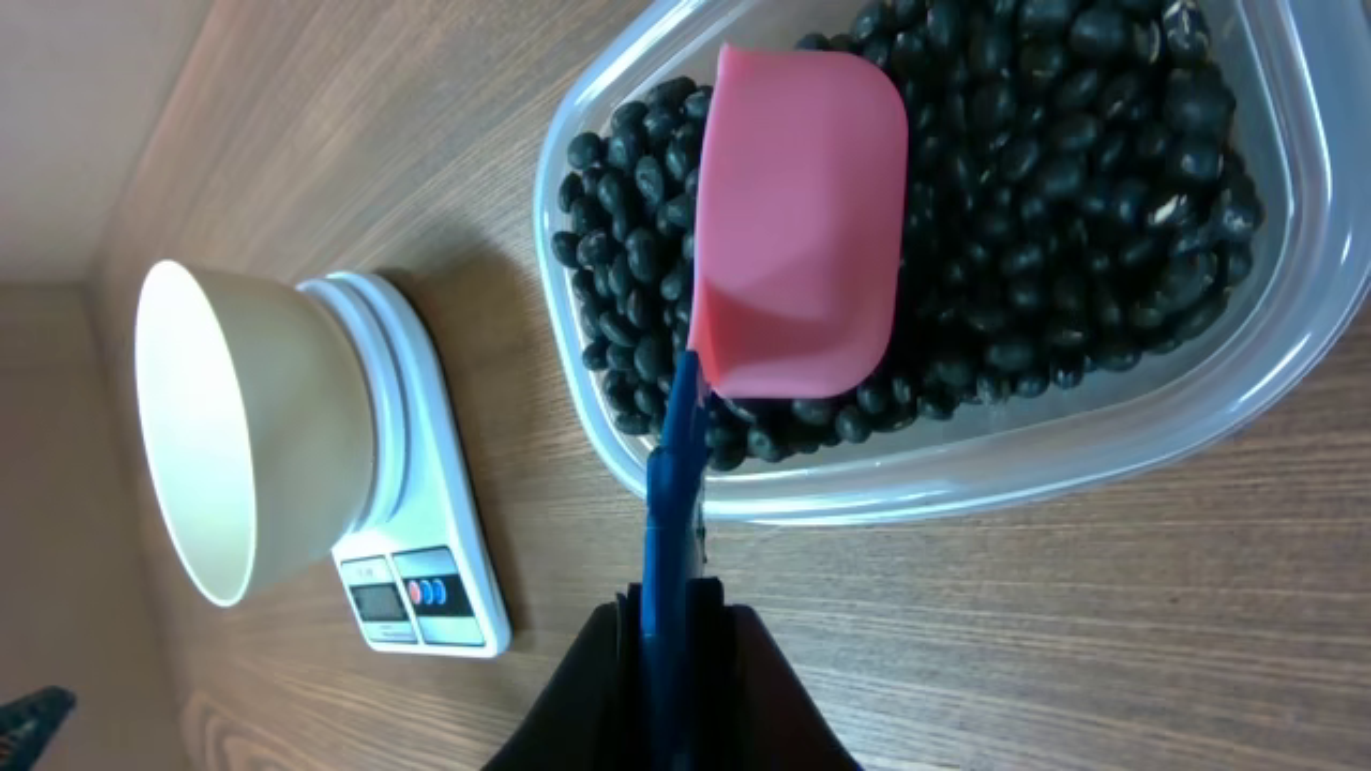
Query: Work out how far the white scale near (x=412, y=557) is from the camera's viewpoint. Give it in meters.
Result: around 0.371 m
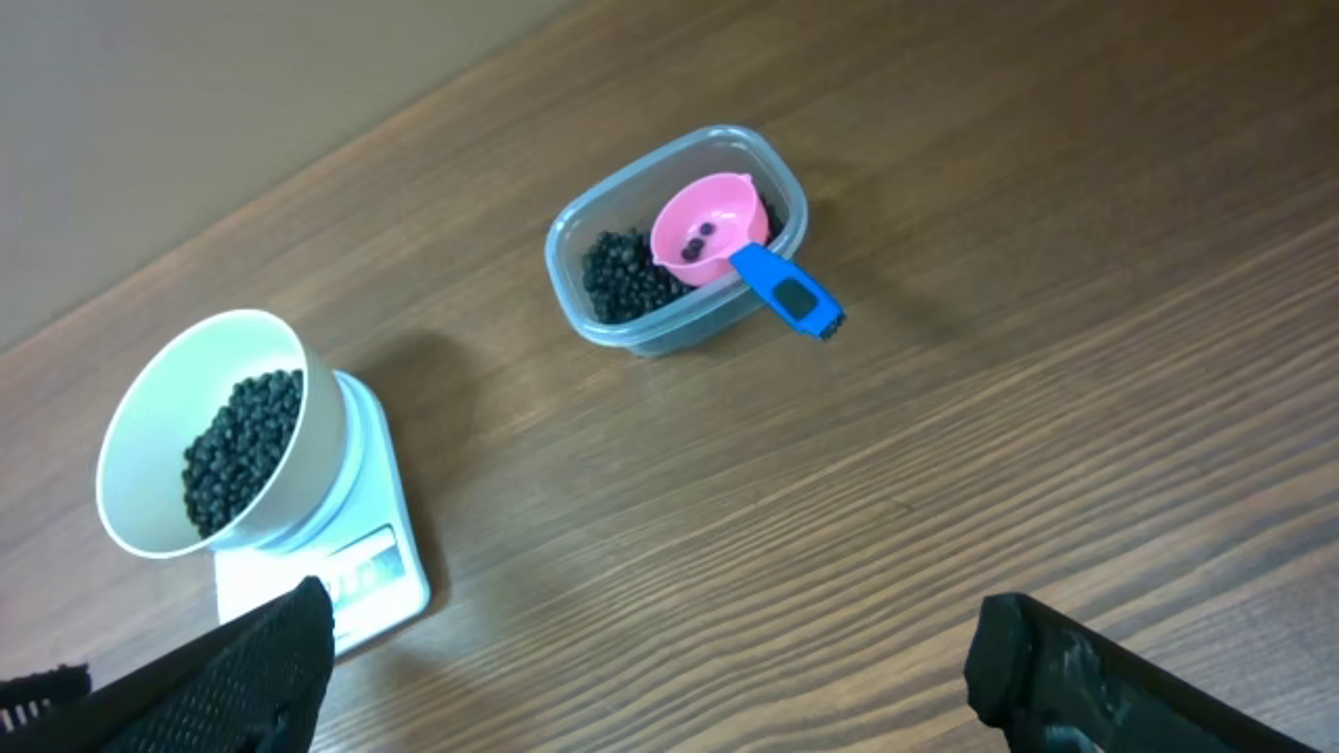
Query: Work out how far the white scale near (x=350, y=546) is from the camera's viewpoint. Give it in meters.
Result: around 0.461 m
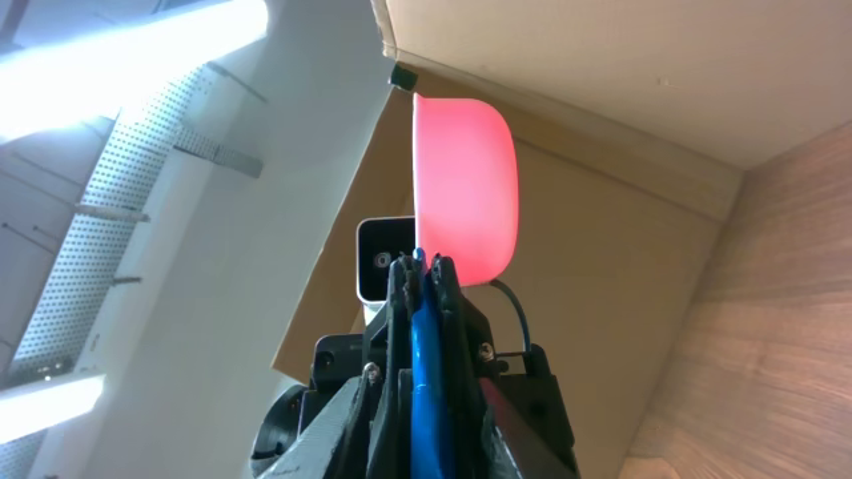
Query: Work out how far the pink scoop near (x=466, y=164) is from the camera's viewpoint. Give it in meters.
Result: around 0.134 m
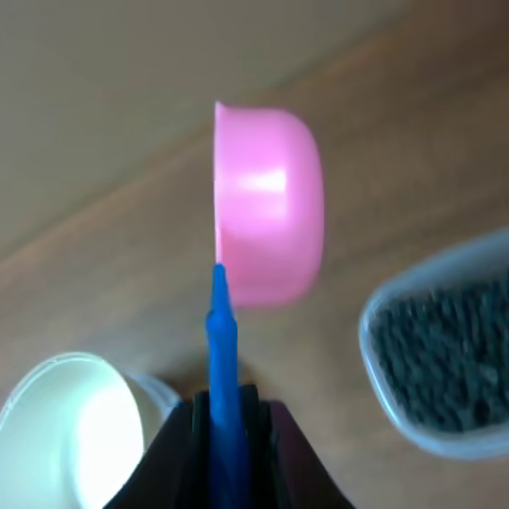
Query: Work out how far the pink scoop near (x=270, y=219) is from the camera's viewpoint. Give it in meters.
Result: around 0.134 m
